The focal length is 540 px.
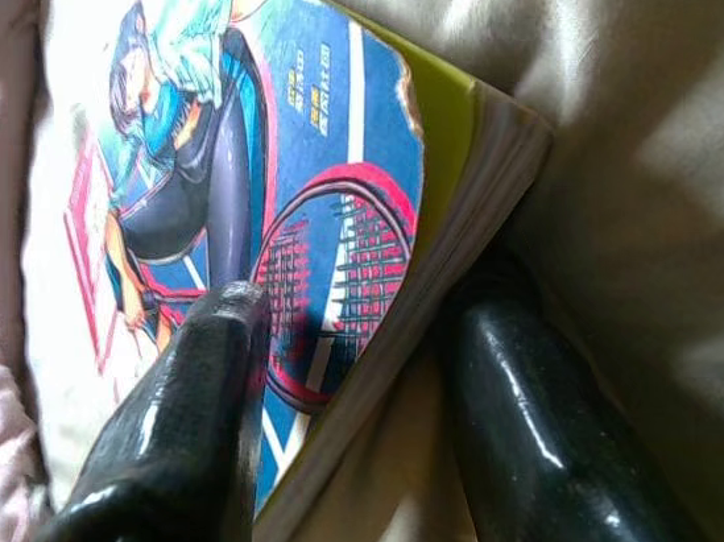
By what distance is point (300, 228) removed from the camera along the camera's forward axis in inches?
4.20

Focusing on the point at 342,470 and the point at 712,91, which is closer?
the point at 712,91

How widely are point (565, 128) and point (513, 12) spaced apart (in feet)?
0.062

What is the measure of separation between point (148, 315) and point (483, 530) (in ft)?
0.458

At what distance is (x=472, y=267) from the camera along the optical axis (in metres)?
0.089

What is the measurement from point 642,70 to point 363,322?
0.177ft

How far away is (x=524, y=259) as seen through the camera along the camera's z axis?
0.295 feet

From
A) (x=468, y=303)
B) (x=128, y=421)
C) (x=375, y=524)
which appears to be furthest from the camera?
(x=375, y=524)

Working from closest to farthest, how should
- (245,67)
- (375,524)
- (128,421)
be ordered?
(128,421) → (375,524) → (245,67)

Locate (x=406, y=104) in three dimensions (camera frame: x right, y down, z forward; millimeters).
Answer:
(7, -27, 84)

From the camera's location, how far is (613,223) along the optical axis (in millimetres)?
74

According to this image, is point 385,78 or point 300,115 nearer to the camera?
point 385,78

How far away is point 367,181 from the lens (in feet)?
0.295

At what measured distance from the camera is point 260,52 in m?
0.123

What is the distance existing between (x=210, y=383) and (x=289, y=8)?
0.090 meters

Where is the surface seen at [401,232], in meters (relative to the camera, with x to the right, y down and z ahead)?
(0.006, -0.006, 0.083)

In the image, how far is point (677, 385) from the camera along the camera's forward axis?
80 millimetres

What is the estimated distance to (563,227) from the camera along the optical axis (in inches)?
3.31

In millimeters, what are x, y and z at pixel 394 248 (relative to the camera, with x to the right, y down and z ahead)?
(5, -4, 84)

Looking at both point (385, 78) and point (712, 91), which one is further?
point (385, 78)

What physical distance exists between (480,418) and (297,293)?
0.156ft

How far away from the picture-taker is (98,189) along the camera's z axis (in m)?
0.219

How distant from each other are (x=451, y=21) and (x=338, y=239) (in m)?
0.041
